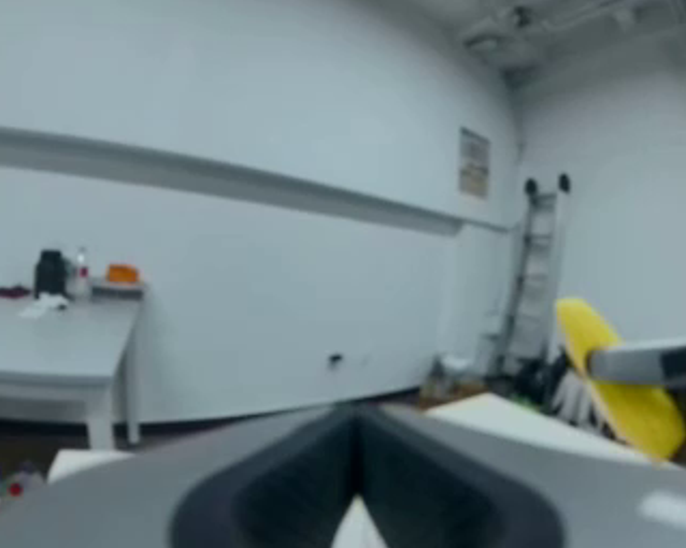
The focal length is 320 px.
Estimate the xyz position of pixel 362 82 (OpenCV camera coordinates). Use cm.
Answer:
(11.6, -118.5, 180.6)

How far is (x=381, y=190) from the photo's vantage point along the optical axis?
6.468ft

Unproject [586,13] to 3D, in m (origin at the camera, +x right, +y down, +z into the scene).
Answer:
(1.813, -1.904, 1.612)

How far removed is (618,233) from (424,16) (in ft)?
7.457

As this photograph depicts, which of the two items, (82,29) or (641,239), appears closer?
(82,29)

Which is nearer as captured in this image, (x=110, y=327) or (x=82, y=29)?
(x=110, y=327)

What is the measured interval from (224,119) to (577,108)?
284.3 cm

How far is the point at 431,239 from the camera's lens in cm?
238.3

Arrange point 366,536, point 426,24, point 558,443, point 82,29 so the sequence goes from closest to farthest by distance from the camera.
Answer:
point 366,536 < point 558,443 < point 82,29 < point 426,24

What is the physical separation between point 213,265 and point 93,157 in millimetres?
784

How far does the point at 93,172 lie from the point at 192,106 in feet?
1.844

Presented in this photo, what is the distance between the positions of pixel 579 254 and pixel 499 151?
114.2 centimetres

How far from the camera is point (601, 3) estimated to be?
148.9 centimetres

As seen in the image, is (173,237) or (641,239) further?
(641,239)

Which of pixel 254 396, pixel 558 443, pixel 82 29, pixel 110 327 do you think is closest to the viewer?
pixel 558 443

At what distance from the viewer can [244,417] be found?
1780 millimetres

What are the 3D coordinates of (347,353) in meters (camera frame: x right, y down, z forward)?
(0.027, 0.521, 2.099)

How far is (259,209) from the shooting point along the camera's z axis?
1691mm

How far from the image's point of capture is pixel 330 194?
1.896m

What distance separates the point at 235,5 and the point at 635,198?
9.842ft

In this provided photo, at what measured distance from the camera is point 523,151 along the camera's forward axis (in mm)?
2720

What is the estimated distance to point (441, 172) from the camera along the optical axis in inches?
88.30

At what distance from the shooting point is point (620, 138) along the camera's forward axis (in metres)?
1.966
